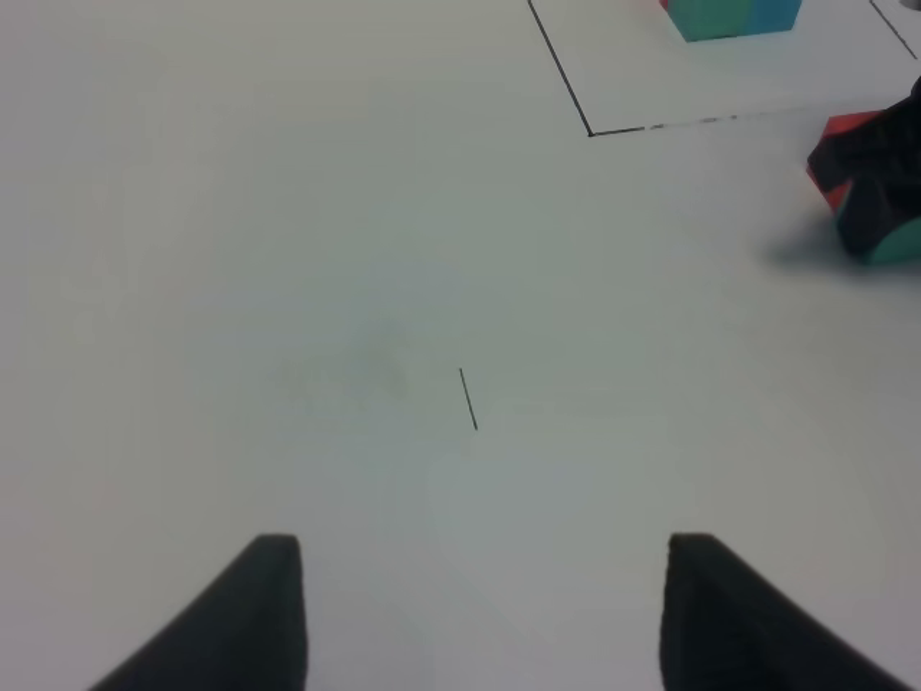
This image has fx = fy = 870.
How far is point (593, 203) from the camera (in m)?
0.499
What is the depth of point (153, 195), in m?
0.499
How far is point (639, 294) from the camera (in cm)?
45.9
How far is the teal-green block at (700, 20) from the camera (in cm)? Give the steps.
Real span ≈ 4.8 cm
Edge pixels: (674, 20), (747, 20)
Apparent span = 747 - 674 = 73 px
Distance = focal length · real span / apparent span = 870 · 4.8 / 73 = 57.2 cm
